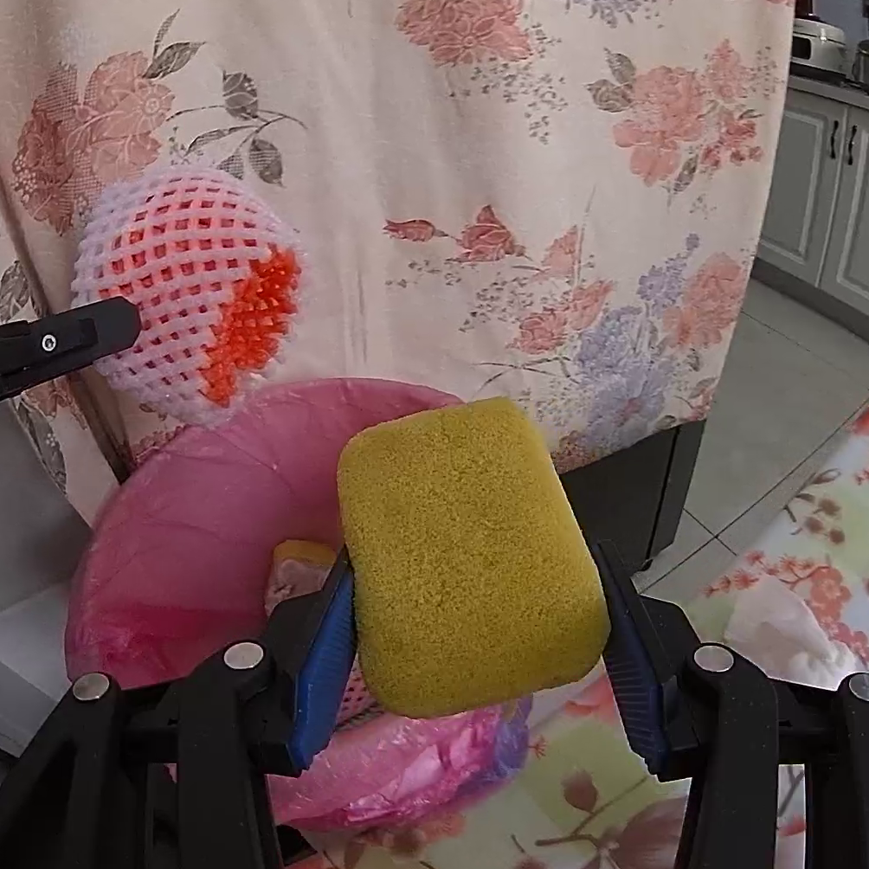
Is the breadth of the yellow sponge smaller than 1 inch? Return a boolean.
False

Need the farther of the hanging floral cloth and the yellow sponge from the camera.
Looks like the hanging floral cloth.

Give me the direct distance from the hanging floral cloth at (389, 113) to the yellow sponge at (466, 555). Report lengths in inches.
Just about 11.3 inches.

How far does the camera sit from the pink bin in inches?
That's 11.6 inches.

